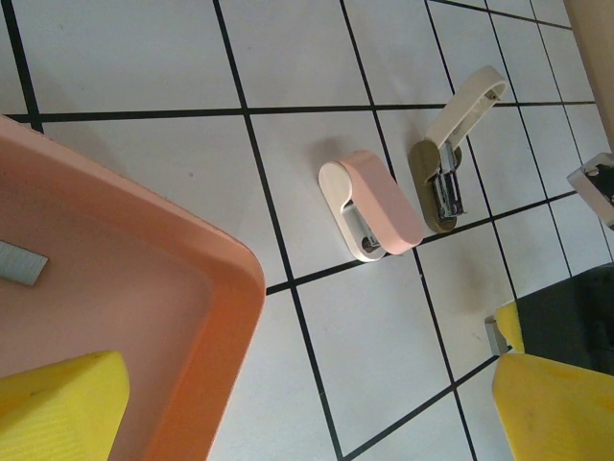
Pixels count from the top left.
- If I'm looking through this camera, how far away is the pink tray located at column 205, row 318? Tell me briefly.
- The distance between the lens and the pink tray located at column 205, row 318 is 180mm.
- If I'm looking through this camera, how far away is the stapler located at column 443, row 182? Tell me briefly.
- The distance between the lens and the stapler located at column 443, row 182 is 265mm.
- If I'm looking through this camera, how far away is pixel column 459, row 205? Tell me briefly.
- The distance between the lens and pixel column 459, row 205 is 269mm.
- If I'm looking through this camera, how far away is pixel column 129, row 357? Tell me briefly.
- The distance between the lens and pixel column 129, row 357 is 161mm.
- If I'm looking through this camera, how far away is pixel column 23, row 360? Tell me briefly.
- The distance between the lens and pixel column 23, row 360 is 142mm.
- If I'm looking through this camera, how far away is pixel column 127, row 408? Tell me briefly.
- The distance between the lens and pixel column 127, row 408 is 157mm.
